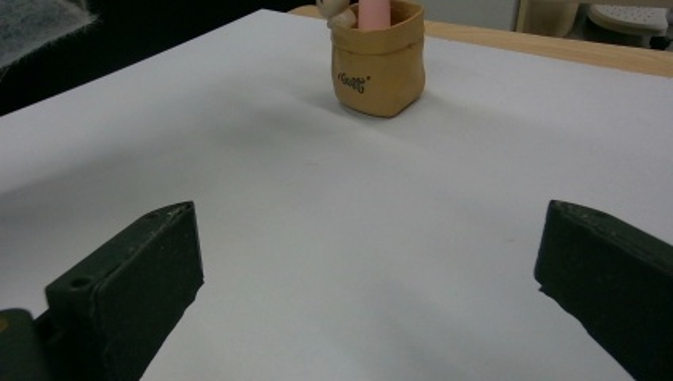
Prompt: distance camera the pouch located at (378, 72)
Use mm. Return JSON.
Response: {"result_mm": 273}

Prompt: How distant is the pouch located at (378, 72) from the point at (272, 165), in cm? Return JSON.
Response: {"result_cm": 11.3}

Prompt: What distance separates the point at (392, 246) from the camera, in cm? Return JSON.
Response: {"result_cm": 20.2}

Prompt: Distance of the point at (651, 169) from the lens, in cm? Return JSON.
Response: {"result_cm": 20.9}

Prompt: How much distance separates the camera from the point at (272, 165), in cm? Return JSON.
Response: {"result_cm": 28.1}

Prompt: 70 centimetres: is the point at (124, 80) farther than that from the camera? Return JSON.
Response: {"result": false}

